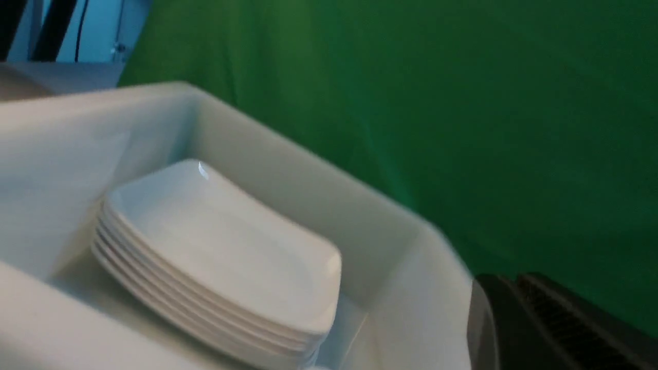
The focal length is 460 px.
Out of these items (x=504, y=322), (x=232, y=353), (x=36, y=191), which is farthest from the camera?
(x=232, y=353)

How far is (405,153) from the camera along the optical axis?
658 millimetres

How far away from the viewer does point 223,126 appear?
2.021 ft

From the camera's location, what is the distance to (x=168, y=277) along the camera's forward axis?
379 mm

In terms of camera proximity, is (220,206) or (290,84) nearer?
(220,206)

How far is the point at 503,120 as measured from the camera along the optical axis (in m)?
0.645

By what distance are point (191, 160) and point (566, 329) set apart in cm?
53.7

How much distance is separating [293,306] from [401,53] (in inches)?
14.48

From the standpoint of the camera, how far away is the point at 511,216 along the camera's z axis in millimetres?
686

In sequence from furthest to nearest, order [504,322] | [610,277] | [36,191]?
1. [610,277]
2. [36,191]
3. [504,322]

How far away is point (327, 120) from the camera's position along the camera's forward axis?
2.106 feet

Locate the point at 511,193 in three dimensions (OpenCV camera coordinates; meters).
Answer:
(0.262, 0.004, 0.676)

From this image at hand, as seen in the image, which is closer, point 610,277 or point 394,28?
point 394,28

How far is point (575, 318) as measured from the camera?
9.4cm

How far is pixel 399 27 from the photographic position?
60.9 cm

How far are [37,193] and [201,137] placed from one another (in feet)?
0.984

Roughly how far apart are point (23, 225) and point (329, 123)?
1.303 feet

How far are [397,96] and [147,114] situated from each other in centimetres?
32.5

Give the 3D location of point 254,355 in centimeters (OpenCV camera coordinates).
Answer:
(-6.4, 14.0, 39.4)

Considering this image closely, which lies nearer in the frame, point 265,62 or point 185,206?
point 185,206

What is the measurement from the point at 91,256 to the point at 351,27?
0.411 m

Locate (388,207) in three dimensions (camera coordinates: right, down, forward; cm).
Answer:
(7.9, 2.4, 63.6)

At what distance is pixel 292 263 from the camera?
521 mm
